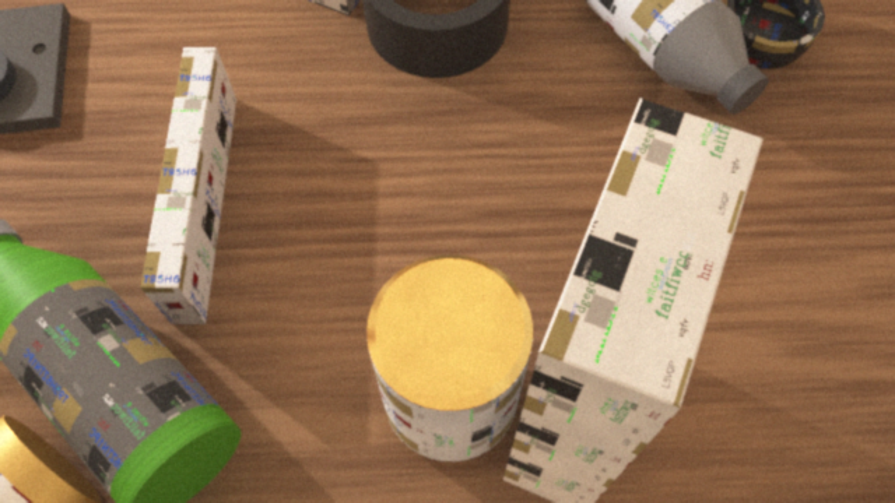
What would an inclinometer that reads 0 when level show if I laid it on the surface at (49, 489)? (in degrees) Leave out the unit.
44
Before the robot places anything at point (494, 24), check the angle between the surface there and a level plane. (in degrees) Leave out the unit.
90
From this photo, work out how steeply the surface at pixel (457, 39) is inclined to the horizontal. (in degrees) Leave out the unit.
90
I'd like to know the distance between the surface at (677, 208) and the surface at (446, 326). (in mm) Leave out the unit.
124
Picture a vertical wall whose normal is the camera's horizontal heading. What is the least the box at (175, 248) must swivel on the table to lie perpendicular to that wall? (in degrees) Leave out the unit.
0
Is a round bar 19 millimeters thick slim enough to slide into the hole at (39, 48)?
no
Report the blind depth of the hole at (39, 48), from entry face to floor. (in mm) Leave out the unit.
3
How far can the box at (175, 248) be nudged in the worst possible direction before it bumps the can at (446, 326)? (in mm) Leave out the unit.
114
